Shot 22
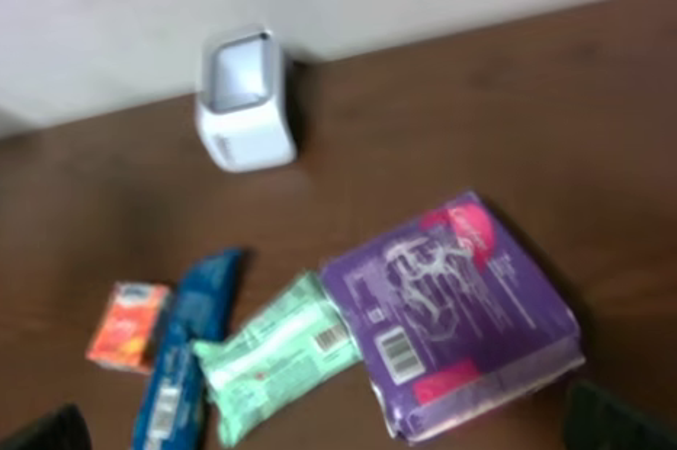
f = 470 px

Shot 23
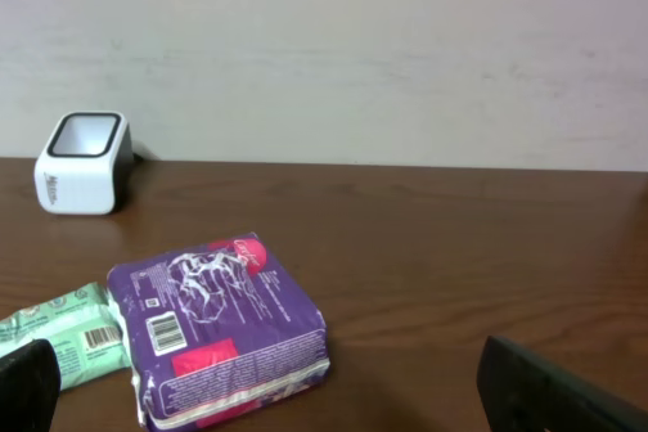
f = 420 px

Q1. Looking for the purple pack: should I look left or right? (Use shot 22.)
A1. right

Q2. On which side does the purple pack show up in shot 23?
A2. left

